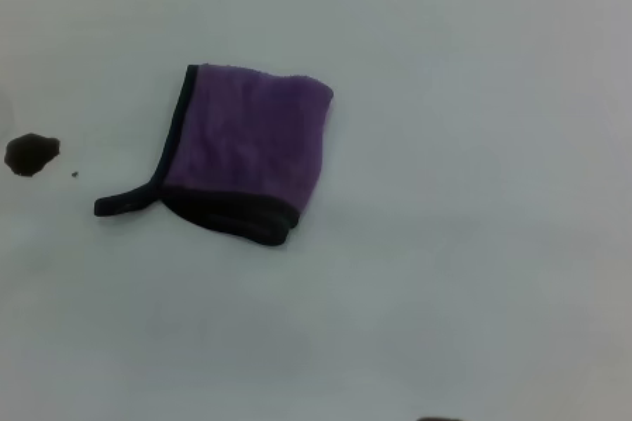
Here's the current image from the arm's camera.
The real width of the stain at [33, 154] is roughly 36 mm.
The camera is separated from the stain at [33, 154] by 612 mm.
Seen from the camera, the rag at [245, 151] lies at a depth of 579 mm.
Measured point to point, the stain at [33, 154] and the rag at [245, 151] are 155 mm apart.
